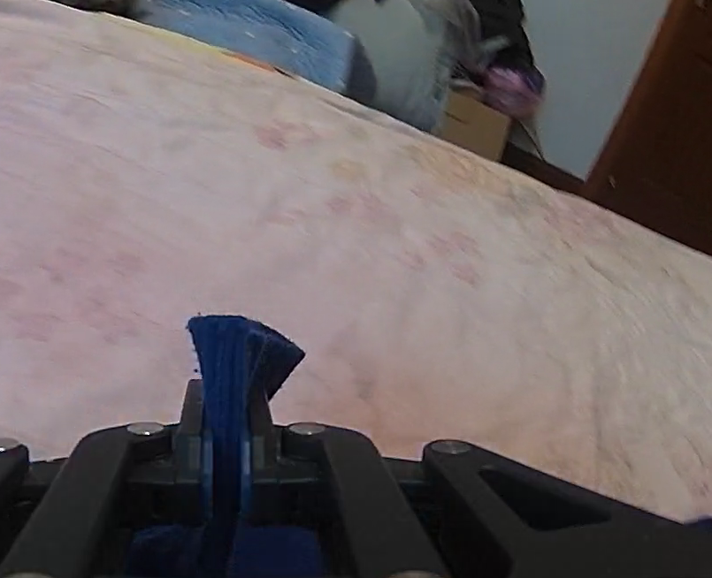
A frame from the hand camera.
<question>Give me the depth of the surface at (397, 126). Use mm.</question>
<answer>638</answer>
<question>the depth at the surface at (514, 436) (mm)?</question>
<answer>346</answer>
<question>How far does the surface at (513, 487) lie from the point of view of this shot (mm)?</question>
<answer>88</answer>
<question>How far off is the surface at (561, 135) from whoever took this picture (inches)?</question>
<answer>88.9</answer>
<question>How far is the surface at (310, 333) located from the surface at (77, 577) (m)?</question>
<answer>0.292</answer>
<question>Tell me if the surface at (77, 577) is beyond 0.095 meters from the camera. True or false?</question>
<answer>False</answer>
